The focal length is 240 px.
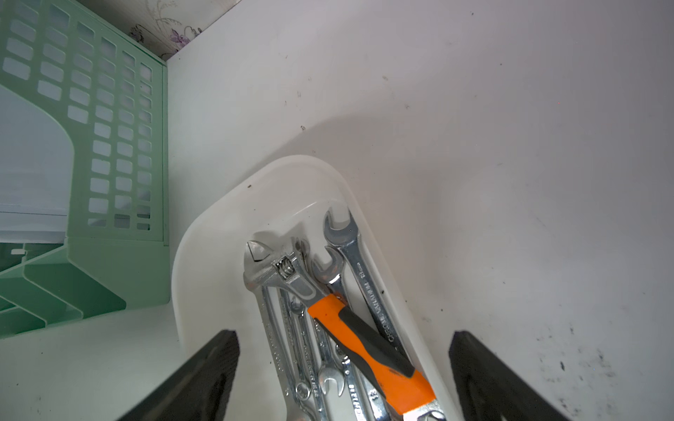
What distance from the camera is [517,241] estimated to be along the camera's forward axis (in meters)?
0.163

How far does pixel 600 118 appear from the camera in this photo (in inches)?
6.18

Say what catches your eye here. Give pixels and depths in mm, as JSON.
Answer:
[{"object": "storage box", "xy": [204, 234], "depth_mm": 202}, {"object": "wrench", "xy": [368, 350], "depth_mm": 164}, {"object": "green file organizer", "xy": [110, 153], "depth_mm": 261}]

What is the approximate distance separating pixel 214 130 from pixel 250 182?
16.2cm

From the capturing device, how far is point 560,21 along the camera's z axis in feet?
0.572

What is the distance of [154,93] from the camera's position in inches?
12.88

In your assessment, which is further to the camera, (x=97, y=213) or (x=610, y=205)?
(x=97, y=213)

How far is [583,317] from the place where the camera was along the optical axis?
0.145 metres

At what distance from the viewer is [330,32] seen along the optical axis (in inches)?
9.88

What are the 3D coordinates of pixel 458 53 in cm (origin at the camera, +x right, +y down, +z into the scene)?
(10.2, -12.2, 19.8)

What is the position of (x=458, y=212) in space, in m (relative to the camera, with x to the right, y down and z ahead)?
(0.092, 0.002, 0.179)

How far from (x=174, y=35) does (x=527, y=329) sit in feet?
1.775

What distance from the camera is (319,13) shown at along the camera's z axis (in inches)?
10.27

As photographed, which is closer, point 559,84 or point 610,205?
point 610,205

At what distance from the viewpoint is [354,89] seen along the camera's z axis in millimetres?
229

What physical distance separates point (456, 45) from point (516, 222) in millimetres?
145

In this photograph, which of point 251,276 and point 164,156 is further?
point 164,156

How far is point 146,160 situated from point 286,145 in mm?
193
